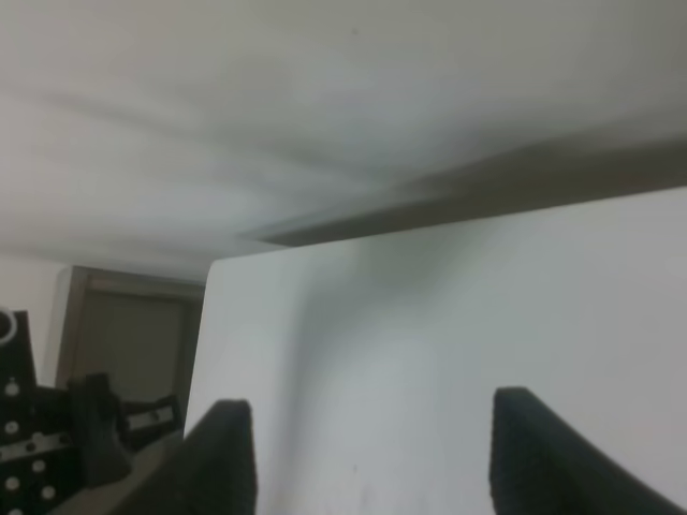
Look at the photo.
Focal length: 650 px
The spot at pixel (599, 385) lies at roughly 27.7 cm from the camera.
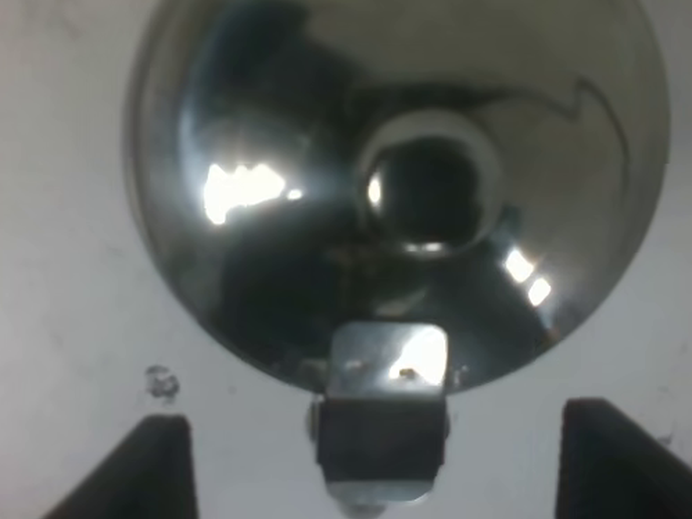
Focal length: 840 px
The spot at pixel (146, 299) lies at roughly 21.5 cm from the camera.
